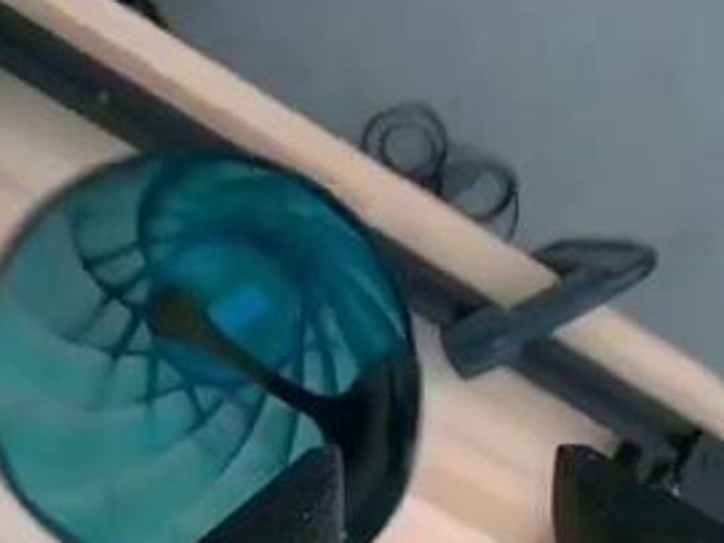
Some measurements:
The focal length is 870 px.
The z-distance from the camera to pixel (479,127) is 121.1 cm.
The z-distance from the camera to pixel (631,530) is 7.9 cm.
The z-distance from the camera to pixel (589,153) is 122.9 cm.
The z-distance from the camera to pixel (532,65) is 122.0 cm.
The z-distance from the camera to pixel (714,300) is 124.9 cm.
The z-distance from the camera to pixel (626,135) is 123.5 cm.
